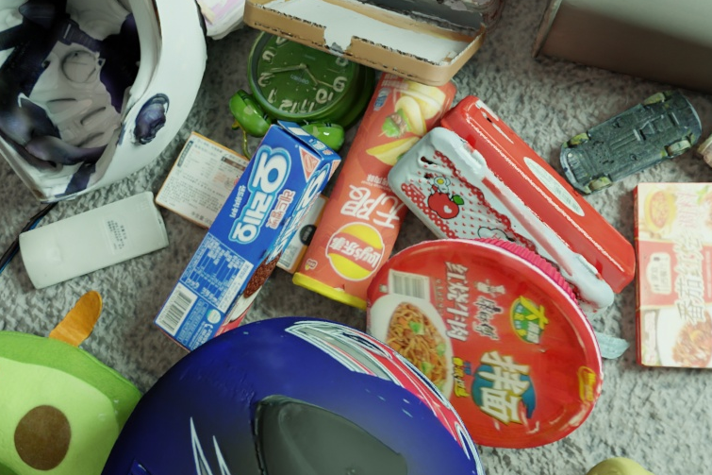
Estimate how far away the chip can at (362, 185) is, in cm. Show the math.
Edge pixels: (420, 84), (327, 298)
True span parallel to the image plane ~ 20.3 cm
Apparent span = sqrt((420 - 327)**2 + (298 - 84)**2) = 233 px
Focal length ~ 870 px
Distance = focal length * true span / apparent span = 870 * 20.3 / 233 = 75.8 cm
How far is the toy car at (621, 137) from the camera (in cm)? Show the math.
Edge pixels: (565, 176), (696, 111)
True span parallel to the image plane ~ 12.6 cm
Apparent span = sqrt((696 - 565)**2 + (176 - 111)**2) = 146 px
Distance = focal length * true span / apparent span = 870 * 12.6 / 146 = 75.1 cm
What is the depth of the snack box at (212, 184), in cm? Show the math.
Edge pixels: (167, 174), (306, 245)
True span parallel to the image plane ~ 14.3 cm
Apparent span = sqrt((306 - 167)**2 + (245 - 174)**2) = 156 px
Distance = focal length * true span / apparent span = 870 * 14.3 / 156 = 79.8 cm
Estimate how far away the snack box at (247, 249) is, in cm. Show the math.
Edge pixels: (313, 135), (181, 346)
True span parallel to the image plane ~ 21.2 cm
Apparent span = sqrt((313 - 181)**2 + (346 - 135)**2) = 249 px
Distance = focal length * true span / apparent span = 870 * 21.2 / 249 = 74.1 cm
